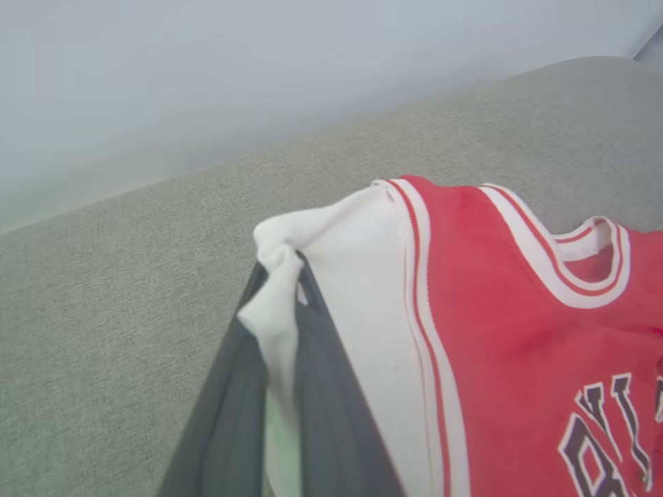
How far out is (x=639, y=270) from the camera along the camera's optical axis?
255 mm

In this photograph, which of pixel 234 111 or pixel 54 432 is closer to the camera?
pixel 54 432

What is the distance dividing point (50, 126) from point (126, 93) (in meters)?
0.092

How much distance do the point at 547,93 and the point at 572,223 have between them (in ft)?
0.700

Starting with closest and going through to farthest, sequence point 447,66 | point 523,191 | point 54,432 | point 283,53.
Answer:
point 54,432 < point 523,191 < point 283,53 < point 447,66

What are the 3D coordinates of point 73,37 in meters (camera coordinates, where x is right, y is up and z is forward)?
(-0.244, 0.201, 0.283)

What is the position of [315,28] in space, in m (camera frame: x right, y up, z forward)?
(-0.020, 0.271, 0.407)

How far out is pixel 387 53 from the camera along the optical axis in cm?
49.5

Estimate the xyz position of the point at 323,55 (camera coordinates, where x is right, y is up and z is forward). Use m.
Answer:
(-0.011, 0.257, 0.441)

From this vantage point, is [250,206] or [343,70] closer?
[250,206]

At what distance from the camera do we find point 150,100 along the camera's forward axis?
370 mm

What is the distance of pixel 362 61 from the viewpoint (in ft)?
1.588

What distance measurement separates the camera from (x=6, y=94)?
11.31 inches

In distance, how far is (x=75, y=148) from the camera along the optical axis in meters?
0.366

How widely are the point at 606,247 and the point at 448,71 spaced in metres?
0.442

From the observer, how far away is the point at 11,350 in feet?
0.626

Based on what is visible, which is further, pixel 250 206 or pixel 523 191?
pixel 523 191

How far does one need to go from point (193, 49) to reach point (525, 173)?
1.183 ft

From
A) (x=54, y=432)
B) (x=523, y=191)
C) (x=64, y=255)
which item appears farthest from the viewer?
(x=523, y=191)

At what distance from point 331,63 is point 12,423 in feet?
1.613

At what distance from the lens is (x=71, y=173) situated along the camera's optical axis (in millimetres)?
389

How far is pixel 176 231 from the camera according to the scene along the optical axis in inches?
9.96

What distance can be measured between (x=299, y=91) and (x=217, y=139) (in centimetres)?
13.4
